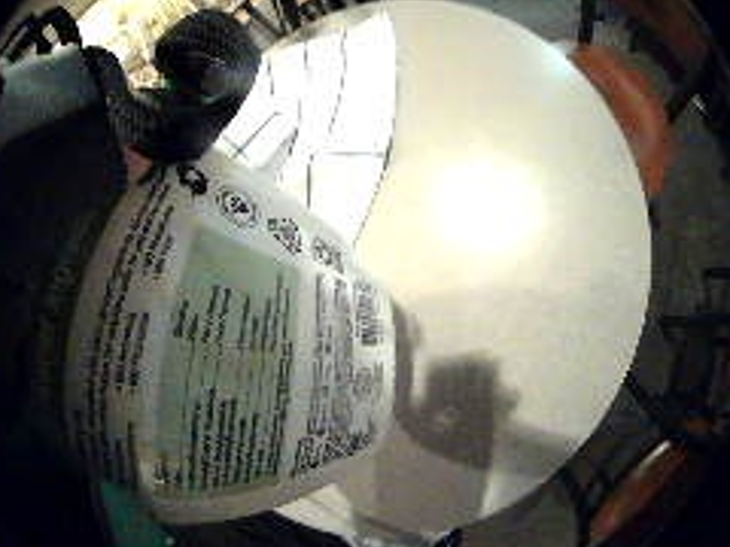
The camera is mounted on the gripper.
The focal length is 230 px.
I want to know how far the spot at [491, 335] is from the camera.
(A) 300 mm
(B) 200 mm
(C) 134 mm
(C)

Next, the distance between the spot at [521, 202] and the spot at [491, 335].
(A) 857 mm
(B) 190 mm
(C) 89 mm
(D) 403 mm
(C)

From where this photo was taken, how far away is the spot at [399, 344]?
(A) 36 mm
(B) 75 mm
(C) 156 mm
(C)

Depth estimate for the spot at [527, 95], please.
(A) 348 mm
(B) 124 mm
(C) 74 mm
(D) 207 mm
(B)

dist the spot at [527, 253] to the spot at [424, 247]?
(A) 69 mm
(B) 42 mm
(A)

